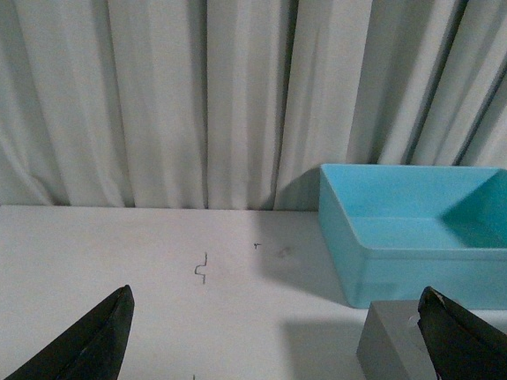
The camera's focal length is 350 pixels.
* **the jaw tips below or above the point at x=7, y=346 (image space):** Above
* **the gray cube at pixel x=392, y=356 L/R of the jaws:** Right
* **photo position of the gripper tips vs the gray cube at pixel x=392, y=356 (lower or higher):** Higher
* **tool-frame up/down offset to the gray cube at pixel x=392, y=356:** 188 mm down
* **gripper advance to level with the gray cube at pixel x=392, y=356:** 125 mm
